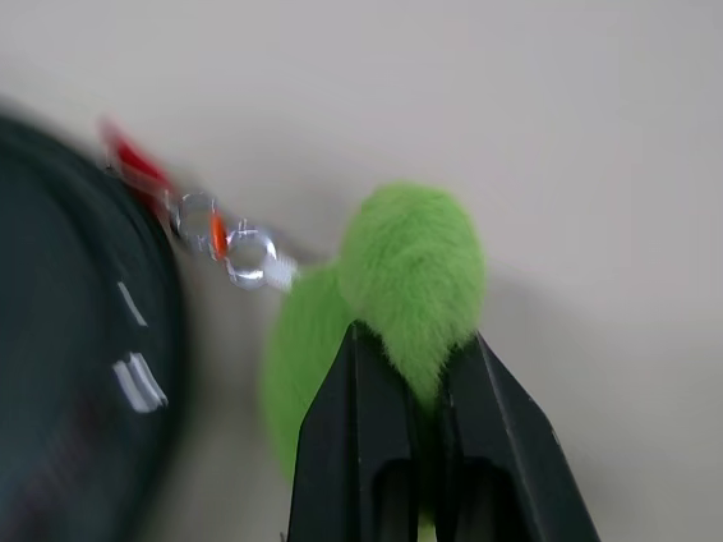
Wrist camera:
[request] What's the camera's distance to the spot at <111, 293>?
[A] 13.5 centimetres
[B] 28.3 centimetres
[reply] A
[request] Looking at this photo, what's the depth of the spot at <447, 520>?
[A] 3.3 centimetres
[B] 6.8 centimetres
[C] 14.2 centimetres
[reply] B
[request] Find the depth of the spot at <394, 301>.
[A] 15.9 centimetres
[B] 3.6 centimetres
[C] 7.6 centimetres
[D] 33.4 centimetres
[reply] C
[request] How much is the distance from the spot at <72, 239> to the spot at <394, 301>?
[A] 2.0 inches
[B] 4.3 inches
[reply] B
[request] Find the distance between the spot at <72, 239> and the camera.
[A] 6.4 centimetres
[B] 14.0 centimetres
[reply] B
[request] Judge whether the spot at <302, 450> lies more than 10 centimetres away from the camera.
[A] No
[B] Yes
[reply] A
